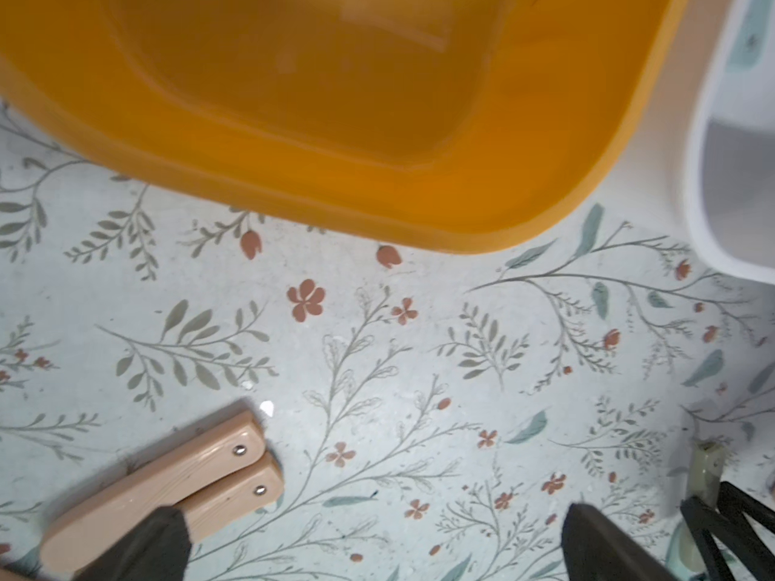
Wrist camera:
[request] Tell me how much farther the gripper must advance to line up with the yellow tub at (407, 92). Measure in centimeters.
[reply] 10.7
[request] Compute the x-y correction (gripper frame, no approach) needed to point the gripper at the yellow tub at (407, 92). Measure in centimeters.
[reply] right: 0.8, up: 8.4
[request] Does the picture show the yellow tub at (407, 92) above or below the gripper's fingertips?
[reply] above
